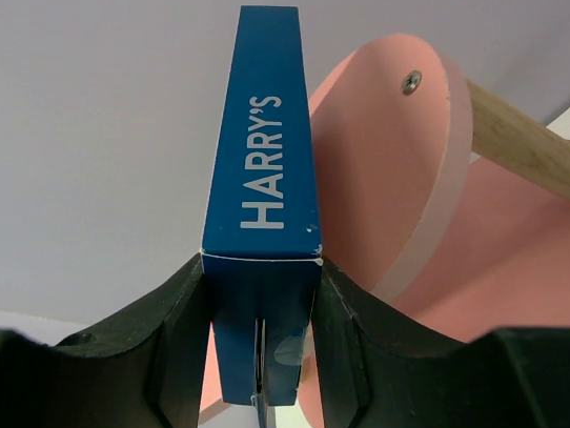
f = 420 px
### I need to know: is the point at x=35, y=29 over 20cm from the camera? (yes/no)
Yes

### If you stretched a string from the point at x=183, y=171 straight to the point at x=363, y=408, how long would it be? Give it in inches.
~19.4in

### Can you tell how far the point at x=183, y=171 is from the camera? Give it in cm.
~53.2cm

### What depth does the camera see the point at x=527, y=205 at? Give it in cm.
~31.8cm

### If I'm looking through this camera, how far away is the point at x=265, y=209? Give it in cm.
~12.5cm

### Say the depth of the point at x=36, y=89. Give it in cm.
~42.6cm

